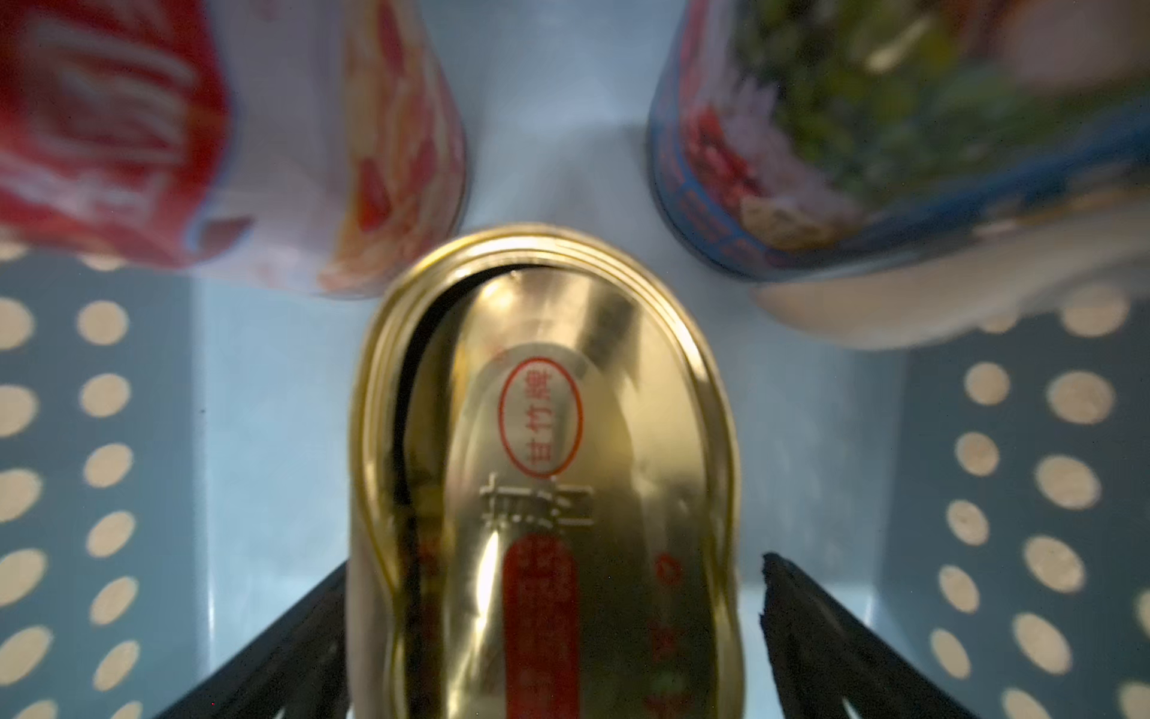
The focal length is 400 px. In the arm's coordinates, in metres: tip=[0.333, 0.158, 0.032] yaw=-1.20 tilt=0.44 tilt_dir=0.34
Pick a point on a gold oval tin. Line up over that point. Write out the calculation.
Gold oval tin: at (541, 582)
Where the gripper would land: (570, 587)
Gap right in the picture ≈ -0.005 m
Gap up in the picture ≈ 0.014 m
Picture right, in the arm's axes = (cos(yaw), sin(yaw)) = (cos(-1.20), sin(-1.20)) = (0.362, -0.932)
Picture up, in the arm's axes = (-sin(yaw), cos(yaw)) = (0.932, 0.362)
Move = gap right × picture right + gap up × picture up = -0.005 × (0.362, -0.932) + 0.014 × (0.932, 0.362) = (0.011, 0.010) m
Target = tip + move = (0.333, 0.158) + (0.011, 0.010) = (0.344, 0.168) m
Length of the move = √(0.011² + 0.010²) = 0.015 m
Lined up before moving (within 0.02 m)? 0.015 < 0.02, so yes
